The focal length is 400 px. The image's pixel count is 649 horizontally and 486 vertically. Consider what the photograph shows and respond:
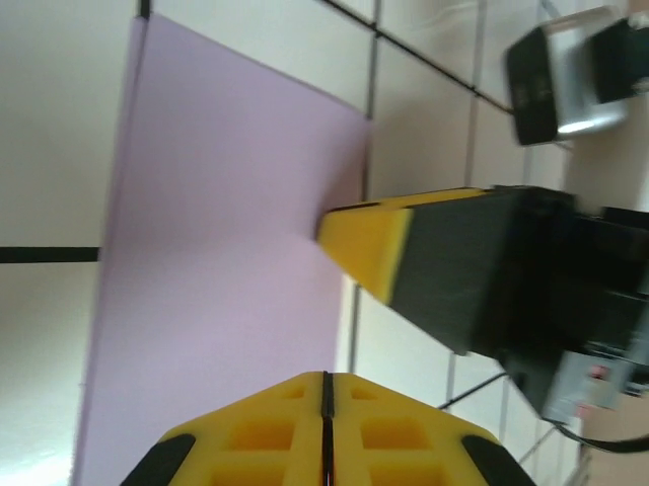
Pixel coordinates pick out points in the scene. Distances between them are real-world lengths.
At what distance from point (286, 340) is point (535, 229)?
99 millimetres

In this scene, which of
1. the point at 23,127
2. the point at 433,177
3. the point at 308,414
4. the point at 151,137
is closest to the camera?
the point at 308,414

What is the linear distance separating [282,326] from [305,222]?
42 mm

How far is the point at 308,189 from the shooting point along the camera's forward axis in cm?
15.9

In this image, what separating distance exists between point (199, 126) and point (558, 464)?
56.4 centimetres

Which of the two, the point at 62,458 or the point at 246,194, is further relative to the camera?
the point at 246,194

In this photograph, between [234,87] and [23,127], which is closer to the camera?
[23,127]

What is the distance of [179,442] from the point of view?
63mm

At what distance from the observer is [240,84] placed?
134mm

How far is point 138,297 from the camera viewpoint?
0.117 m

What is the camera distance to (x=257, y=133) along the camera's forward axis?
14.0 cm

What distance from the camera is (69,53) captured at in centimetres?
9.9

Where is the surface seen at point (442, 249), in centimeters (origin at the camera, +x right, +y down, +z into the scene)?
(4.0, 0.1, 13.4)

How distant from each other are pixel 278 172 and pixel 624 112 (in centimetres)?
11.9

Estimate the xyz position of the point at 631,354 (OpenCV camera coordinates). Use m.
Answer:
(0.088, 0.031, 0.113)

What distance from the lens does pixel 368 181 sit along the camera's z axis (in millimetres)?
185

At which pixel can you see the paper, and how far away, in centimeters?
[223, 253], 13.5 centimeters

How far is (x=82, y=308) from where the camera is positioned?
10.7 centimetres
